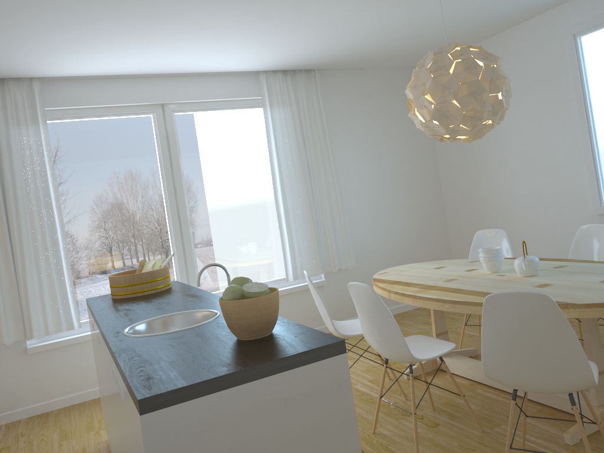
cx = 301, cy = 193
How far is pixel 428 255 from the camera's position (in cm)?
596

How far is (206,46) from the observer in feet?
13.6

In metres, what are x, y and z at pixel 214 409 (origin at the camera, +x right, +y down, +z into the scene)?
(-0.23, 0.57, 1.38)

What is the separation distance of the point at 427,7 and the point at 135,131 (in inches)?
108

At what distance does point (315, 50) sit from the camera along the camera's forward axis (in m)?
4.72

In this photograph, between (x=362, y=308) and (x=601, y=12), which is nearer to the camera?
(x=362, y=308)

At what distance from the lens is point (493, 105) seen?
121 inches

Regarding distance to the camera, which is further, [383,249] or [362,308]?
[383,249]

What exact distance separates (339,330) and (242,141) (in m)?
2.32

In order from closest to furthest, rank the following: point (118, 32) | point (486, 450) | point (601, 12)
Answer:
point (486, 450) → point (118, 32) → point (601, 12)

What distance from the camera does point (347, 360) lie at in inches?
61.2

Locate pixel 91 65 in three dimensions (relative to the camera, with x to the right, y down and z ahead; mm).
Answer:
(-1685, -1029, 4183)

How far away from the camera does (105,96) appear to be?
4591 mm

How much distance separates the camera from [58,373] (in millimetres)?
4268

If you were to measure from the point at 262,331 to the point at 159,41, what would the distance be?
283cm

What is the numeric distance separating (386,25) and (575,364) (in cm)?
307

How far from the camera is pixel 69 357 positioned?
4.31 m

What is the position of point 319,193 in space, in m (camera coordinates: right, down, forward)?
(0.18, 0.00, 5.34)

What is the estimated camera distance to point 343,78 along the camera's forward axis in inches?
223

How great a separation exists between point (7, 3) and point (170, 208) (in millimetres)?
2304

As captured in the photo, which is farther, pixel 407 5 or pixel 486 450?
pixel 407 5

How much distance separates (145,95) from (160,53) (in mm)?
700

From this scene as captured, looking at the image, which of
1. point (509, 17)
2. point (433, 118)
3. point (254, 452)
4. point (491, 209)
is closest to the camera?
point (254, 452)
